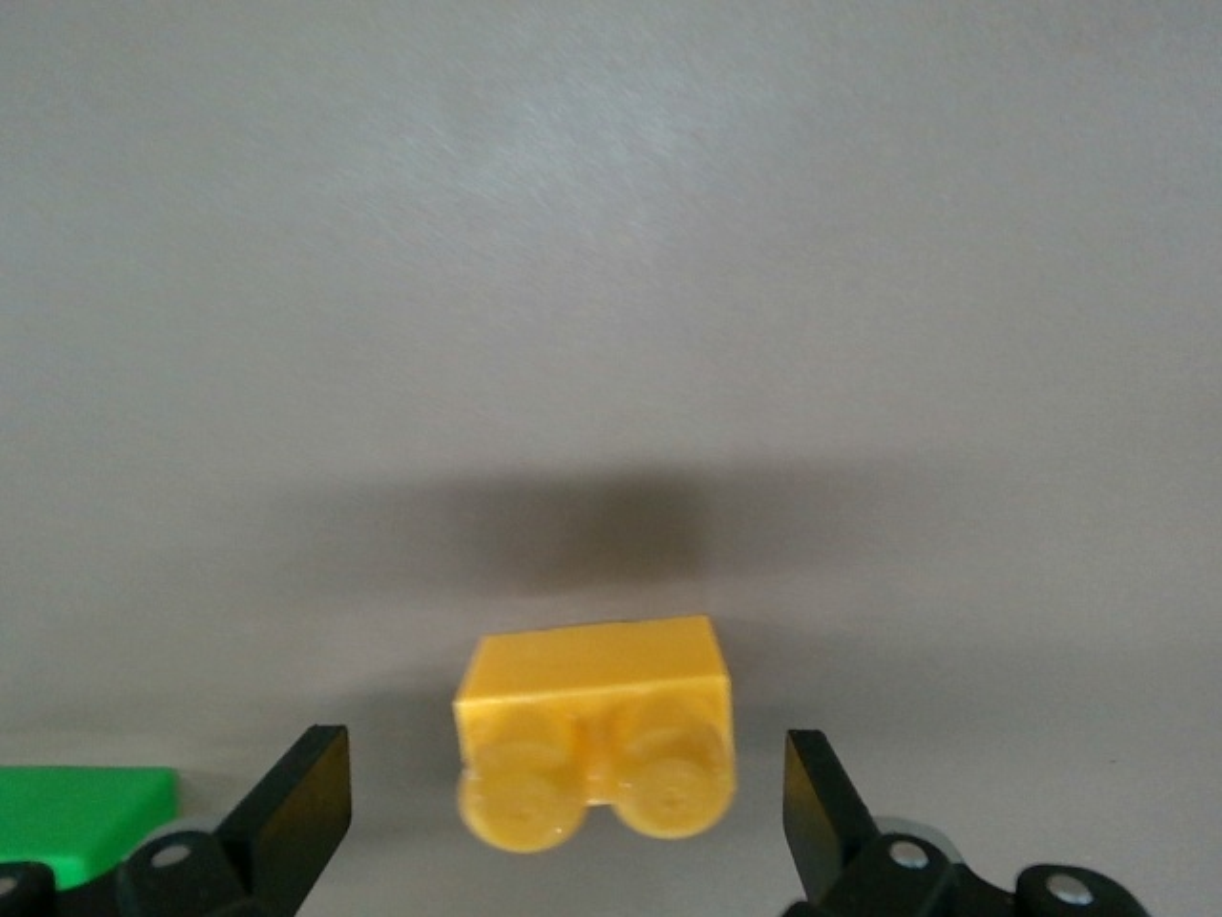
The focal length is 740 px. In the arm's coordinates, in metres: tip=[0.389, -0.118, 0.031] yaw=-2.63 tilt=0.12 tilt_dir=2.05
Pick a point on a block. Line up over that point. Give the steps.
Block: at (596, 717)
Going straight down, the gripper lands at: (570, 746)
Gap right in the picture ≈ 0.006 m
Gap up in the picture ≈ 0.005 m
Picture right, in the arm's axes = (cos(yaw), sin(yaw)) = (cos(-2.63), sin(-2.63)) = (-0.872, -0.490)
Picture up, in the arm's axes = (-sin(yaw), cos(yaw)) = (0.490, -0.872)
Move = gap right × picture right + gap up × picture up = 0.006 × (-0.872, -0.490) + 0.005 × (0.490, -0.872) = (-0.003, -0.007) m
Target = tip + move = (0.389, -0.118) + (-0.003, -0.007) = (0.386, -0.125) m
Length of the move = √((-0.003)² + (-0.007)²) = 0.008 m
Lined up already (within 0.02 m)? 0.008 < 0.02, so yes
